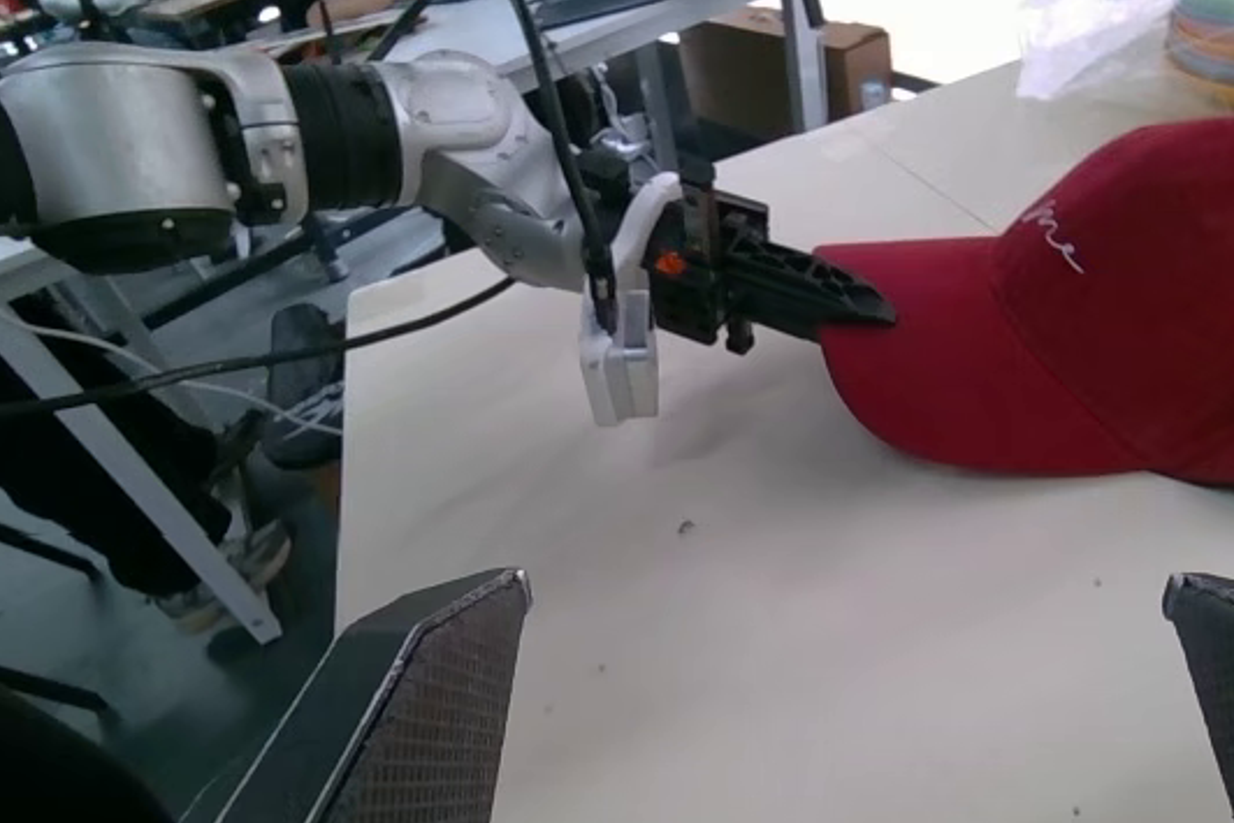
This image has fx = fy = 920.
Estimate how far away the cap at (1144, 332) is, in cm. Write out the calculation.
True span ≈ 13.5 cm
Opposite edges: (1144, 130), (1144, 469)
Span in pixels = 469 - 130 = 339 px
Distance from the camera = focal length · true span / span in pixels = 920 · 13.5 / 339 = 36.6 cm
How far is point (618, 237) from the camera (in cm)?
36.6
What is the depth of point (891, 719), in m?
0.307
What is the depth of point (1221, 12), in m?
0.527
